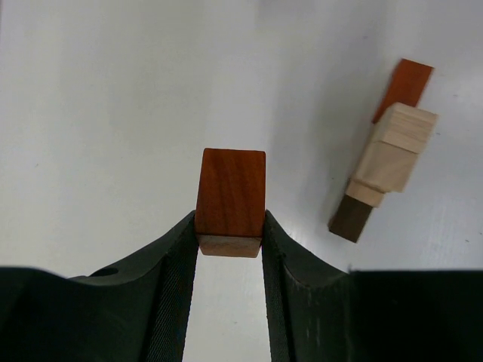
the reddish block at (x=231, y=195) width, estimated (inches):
1
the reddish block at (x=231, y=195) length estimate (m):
0.05
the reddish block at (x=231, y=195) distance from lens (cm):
13
